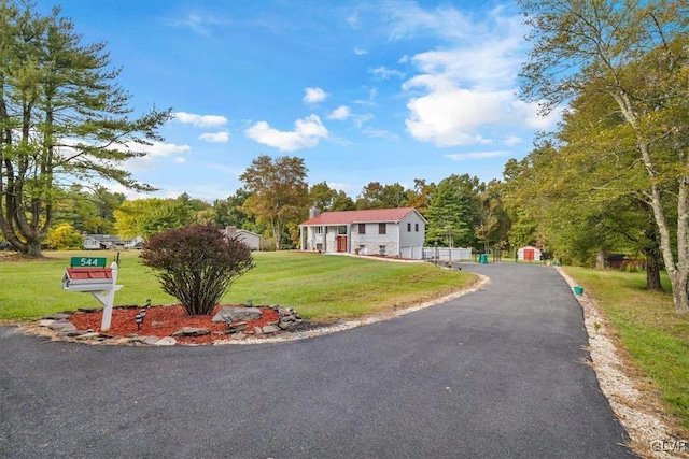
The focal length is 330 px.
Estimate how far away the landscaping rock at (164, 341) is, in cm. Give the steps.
Edges: (154, 343), (176, 342)
Real size ≈ 35.5 cm
Size in the image = √((176 − 154)² + (343 − 342)²) = 22 px
Depth = focal length × real size / size in the image = 330 × 35.5 / 22 = 532.5 cm
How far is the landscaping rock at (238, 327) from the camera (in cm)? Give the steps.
Edges: (227, 329), (248, 325)
Real size ≈ 38.9 cm
Size in the image = √((248 − 227)² + (329 − 325)²) = 21 px
Depth = focal length × real size / size in the image = 330 × 38.9 / 21 = 611.3 cm
